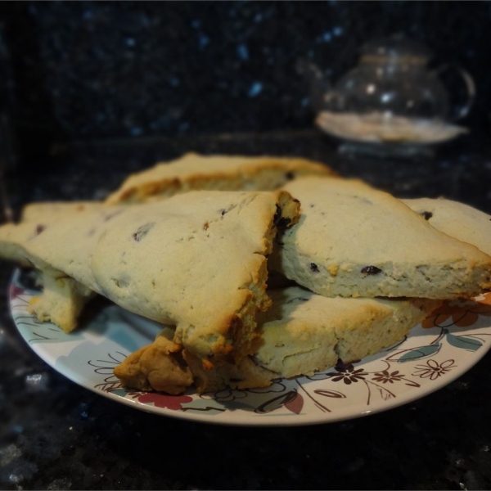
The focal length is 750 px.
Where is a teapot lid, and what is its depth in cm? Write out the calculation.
Position in the image: (395, 49)
Edges: (362, 47), (430, 52)
Apparent size = sqrt((430 - 362)^2 + (52 - 47)^2) = 68 px
True size: about 7.8 cm
Distance = focal length * true size / apparent size = 750 * 7.8 / 68 = 86.0 cm
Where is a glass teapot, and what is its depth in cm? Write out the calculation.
Position in the image: (389, 96)
Edges: (312, 93), (472, 98)
Apparent size = sqrt((472 - 312)^2 + (98 - 93)^2) = 160 px
True size: about 18.5 cm
Distance = focal length * true size / apparent size = 750 * 18.5 / 160 = 86.7 cm
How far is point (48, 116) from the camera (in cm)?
87.8
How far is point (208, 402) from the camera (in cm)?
45.3
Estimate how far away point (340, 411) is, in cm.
44.1
